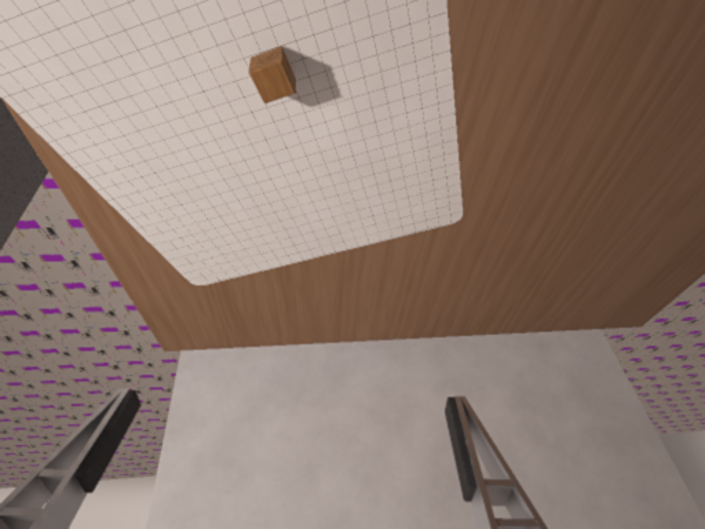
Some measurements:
farthest of point [382, 458] and the block near [273, 75]: point [382, 458]
viewer distance to point [577, 54] (centimeters): 30.1
more remote of point [21, 269] and point [190, 26]: point [21, 269]
range to point [86, 259] (centimeters): 157.6
distance from camera to point [416, 237] (centimeters): 44.3
distance from the block near [273, 75] to point [108, 28] (centimeters): 10.8
